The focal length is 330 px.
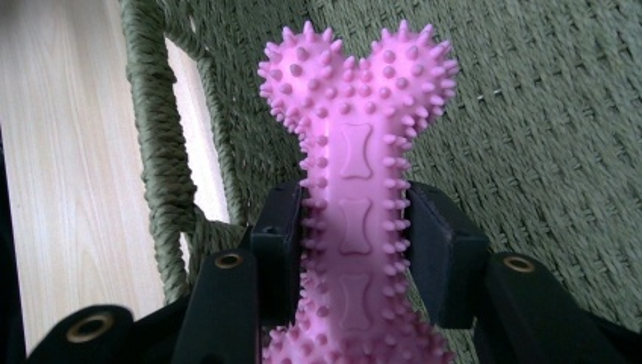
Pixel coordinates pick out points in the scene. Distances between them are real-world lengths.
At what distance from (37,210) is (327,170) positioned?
0.305 metres

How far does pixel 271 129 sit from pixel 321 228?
0.147 m

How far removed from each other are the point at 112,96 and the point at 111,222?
102 millimetres

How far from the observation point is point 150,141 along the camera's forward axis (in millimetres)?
97

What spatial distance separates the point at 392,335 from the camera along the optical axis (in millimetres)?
73

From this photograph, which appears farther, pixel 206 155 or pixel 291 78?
pixel 206 155

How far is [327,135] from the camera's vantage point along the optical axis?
7.7cm

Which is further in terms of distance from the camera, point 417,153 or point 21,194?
point 21,194

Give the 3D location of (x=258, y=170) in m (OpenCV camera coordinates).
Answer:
(-0.033, -0.006, 0.173)

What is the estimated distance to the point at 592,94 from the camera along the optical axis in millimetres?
170

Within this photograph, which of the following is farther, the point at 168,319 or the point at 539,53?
the point at 539,53

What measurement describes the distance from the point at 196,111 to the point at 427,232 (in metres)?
0.213

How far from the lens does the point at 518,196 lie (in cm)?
17.3

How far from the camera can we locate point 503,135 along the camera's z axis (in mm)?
179

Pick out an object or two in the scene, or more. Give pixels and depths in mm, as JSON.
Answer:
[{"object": "basket wall", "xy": [162, 173], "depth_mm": 96}, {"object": "toy", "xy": [356, 173], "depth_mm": 75}]

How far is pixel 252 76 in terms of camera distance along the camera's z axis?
219 millimetres

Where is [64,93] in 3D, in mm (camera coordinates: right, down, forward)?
(-221, -76, 281)

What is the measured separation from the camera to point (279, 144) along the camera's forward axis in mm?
209
